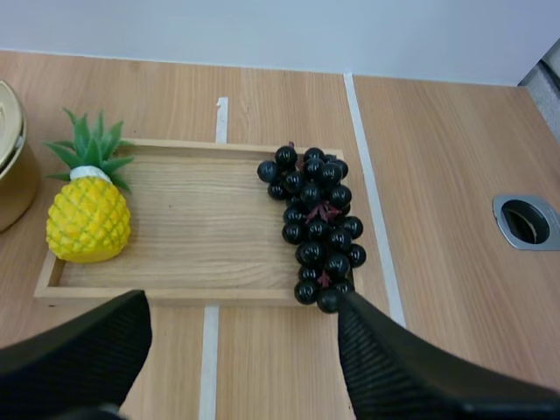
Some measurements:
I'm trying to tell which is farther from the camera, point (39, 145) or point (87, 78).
Point (87, 78).
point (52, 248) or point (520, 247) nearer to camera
Point (52, 248).
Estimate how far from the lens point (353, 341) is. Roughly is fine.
98 millimetres.
